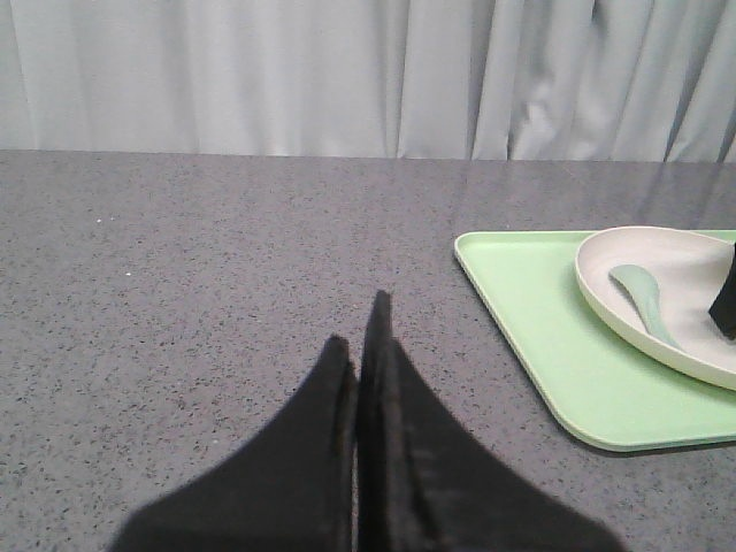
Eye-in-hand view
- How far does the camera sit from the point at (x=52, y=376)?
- 14.2 in.
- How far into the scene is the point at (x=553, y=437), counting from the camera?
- 13.9 in.
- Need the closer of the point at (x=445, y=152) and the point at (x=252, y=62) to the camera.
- The point at (x=252, y=62).
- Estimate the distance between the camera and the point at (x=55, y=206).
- 21.9 in.
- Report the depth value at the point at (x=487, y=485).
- 2.7 in.
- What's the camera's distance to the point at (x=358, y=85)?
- 27.9 in.
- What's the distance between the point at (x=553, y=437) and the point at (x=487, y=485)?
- 12.4 in.
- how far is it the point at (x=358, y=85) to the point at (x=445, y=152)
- 6.1 in.
